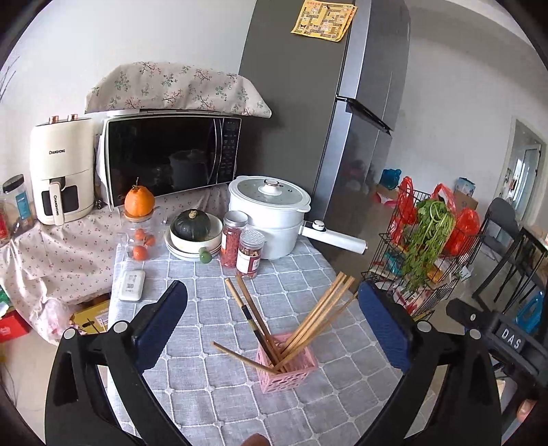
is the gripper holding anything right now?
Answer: no, nothing
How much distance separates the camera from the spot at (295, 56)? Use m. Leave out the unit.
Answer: 0.629
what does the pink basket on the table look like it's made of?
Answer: plastic
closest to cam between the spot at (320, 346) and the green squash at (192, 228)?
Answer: spot at (320, 346)
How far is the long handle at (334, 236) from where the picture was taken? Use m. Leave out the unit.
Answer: 0.594
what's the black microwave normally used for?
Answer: heating up food
